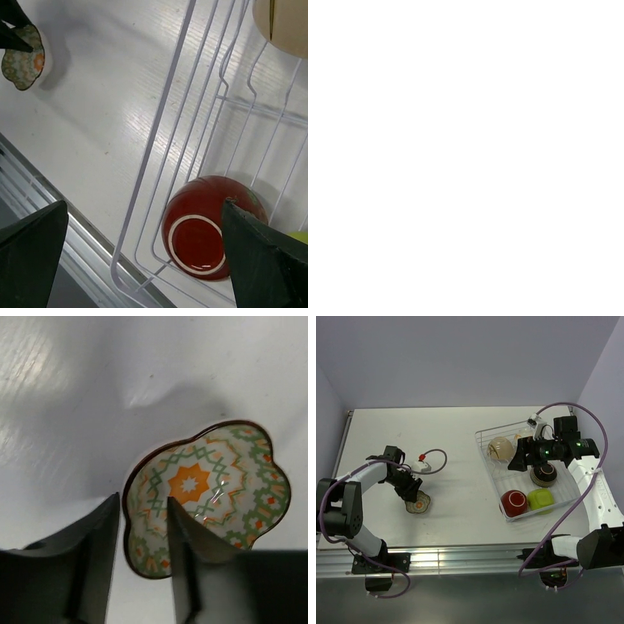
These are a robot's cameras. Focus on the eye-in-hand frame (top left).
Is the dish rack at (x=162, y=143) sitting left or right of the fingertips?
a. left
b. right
b
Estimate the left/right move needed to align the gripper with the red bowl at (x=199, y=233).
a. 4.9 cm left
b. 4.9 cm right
b
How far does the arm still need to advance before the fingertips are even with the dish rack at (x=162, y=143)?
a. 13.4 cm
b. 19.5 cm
b
